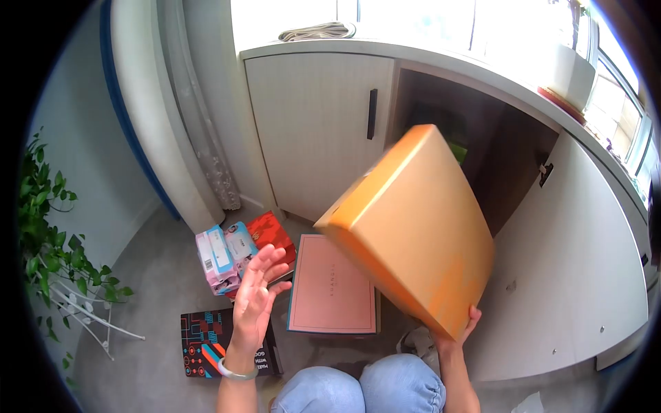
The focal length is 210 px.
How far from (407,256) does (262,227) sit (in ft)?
1.72

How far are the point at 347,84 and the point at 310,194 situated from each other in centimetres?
38.2

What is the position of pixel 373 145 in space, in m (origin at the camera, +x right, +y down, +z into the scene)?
(0.073, -0.168, 0.471)

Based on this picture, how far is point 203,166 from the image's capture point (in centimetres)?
70.1

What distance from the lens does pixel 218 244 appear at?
1.758 ft

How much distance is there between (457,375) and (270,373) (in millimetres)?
488

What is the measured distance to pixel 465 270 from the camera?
31.6cm

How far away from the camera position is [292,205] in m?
0.77

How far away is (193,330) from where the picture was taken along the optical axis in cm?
49.5

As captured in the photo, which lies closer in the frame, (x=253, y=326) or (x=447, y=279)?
(x=253, y=326)

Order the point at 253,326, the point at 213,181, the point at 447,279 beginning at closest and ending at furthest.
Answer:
the point at 253,326, the point at 447,279, the point at 213,181

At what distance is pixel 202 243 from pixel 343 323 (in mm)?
462

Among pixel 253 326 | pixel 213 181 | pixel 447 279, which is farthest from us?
pixel 213 181

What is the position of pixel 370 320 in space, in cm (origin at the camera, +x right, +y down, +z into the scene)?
(6.7, 24.3, 45.6)

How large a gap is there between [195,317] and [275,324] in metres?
0.29

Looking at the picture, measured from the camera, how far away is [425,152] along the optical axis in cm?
27.4

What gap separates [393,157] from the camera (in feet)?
0.91

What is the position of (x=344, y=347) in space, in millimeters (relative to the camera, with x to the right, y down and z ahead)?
(14, 791, 1116)

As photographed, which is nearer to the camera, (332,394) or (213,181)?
(332,394)

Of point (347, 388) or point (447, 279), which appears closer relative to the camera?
point (347, 388)

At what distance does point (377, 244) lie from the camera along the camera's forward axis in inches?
9.33

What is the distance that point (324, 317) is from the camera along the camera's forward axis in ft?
1.51

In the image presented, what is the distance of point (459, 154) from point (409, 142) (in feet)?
1.46
